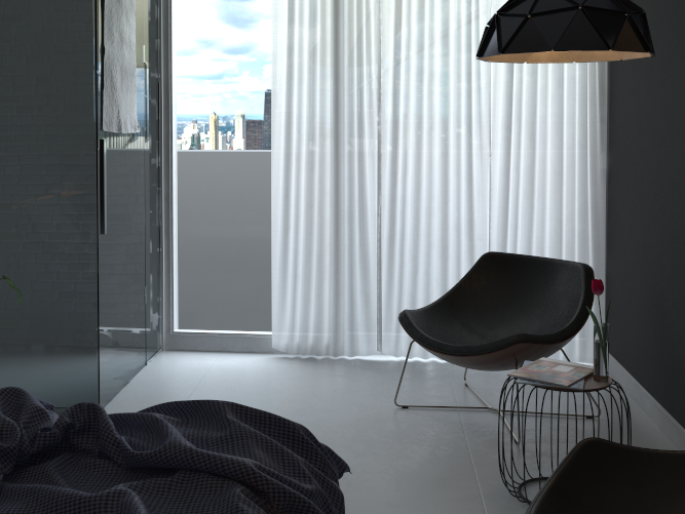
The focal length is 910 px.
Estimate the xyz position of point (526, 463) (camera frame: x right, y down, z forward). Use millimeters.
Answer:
(716, 804, 3741)

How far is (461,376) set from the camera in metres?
4.97

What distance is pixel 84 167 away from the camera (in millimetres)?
4047

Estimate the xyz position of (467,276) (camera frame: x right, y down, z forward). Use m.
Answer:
(0.63, 0.09, 4.66)

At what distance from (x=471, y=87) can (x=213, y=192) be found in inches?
63.2

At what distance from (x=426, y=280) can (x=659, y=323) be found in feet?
4.50

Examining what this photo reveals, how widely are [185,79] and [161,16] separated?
39 cm

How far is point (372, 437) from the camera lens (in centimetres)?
399

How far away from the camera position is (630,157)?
460 cm

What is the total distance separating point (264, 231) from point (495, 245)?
132 cm

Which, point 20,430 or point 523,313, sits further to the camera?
point 523,313

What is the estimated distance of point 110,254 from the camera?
4.29 meters

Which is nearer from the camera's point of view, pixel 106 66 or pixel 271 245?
pixel 106 66

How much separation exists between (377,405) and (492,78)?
75.0 inches

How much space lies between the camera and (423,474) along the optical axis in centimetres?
360

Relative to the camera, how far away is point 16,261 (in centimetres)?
412

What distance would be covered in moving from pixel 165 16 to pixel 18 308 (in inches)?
76.8

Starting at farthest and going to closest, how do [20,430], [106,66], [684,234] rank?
[106,66], [684,234], [20,430]

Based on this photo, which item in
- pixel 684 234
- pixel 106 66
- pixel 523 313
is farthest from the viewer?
pixel 523 313

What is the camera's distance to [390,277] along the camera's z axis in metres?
5.16

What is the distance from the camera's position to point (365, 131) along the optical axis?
5114 mm

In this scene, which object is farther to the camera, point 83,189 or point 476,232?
point 476,232

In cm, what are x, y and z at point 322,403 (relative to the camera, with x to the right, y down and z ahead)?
(-10, 70, 444)
